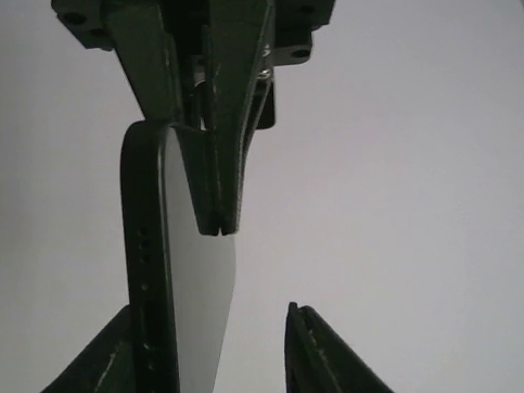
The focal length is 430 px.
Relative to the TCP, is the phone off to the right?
no

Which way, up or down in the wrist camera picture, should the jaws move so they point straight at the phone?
up

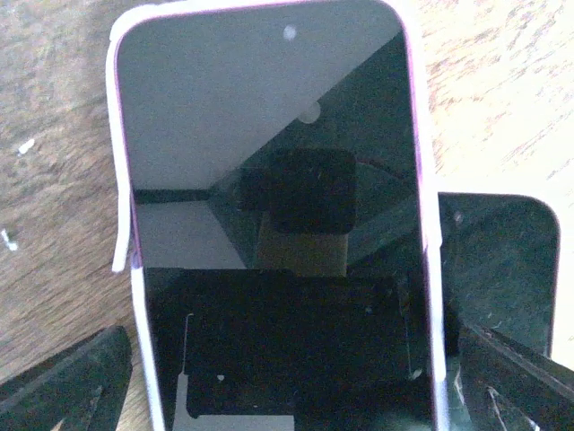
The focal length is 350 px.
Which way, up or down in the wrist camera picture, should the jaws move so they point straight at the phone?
up

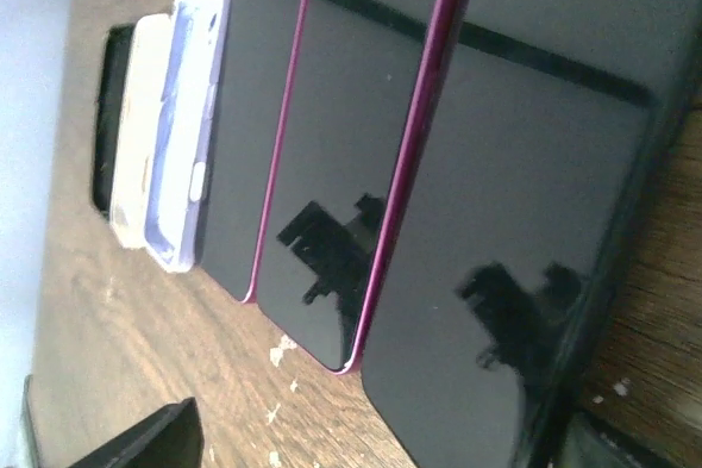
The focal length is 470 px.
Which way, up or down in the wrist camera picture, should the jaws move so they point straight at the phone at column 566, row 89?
up

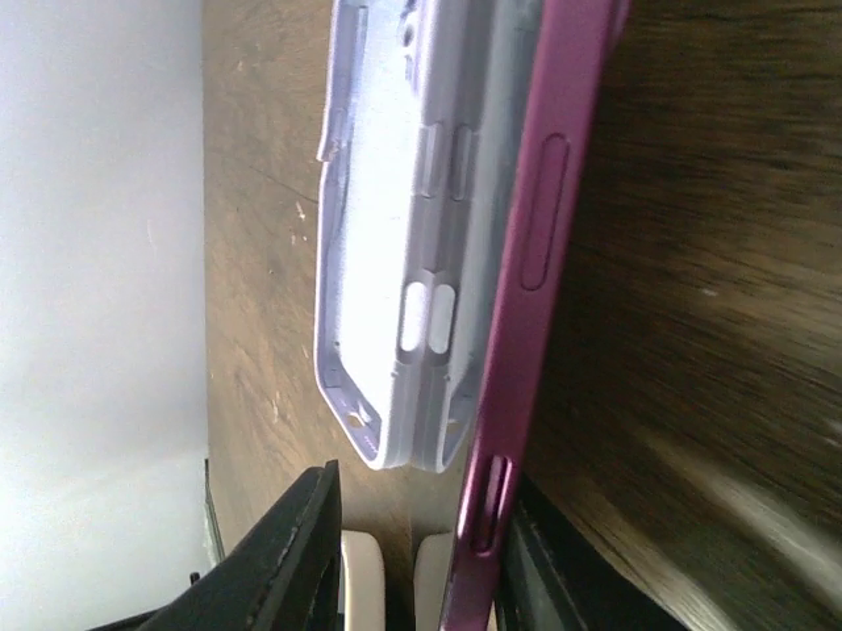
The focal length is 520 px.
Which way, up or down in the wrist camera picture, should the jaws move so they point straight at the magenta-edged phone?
up

